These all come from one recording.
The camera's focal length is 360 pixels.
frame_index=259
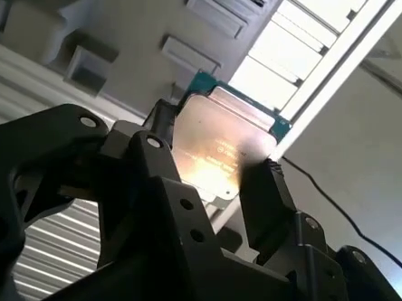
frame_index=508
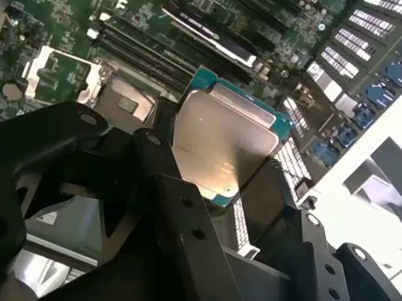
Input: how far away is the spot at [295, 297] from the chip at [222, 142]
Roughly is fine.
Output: Straight line: 7 centimetres.
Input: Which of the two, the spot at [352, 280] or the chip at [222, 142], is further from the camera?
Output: The chip at [222, 142].
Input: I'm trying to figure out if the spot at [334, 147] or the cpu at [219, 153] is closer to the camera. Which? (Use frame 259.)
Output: The cpu at [219, 153] is closest.
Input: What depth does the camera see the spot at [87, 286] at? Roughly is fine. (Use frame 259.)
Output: 7 centimetres, roughly.
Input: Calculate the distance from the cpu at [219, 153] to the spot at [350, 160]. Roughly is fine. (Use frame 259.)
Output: roughly 142 centimetres
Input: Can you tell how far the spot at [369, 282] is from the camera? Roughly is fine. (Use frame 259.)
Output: 10 centimetres, roughly.
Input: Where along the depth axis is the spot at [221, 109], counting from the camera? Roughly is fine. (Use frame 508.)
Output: I'd estimate 14 centimetres.
